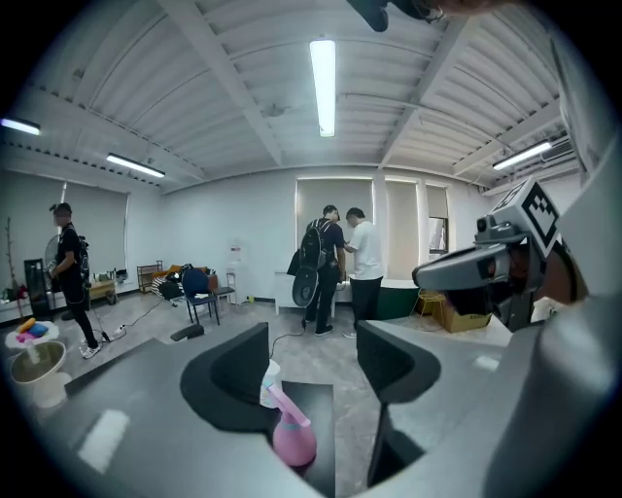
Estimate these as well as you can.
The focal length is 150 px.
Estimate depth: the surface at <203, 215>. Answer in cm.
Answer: 289.1 centimeters.
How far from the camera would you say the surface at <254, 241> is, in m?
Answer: 2.819 meters.
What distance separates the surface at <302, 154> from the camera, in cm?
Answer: 243.4 centimeters.
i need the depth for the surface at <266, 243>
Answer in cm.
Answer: 280.2 centimeters.
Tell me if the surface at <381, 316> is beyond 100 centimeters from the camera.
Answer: Yes.
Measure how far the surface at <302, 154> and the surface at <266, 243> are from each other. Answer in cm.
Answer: 184.2 centimeters.
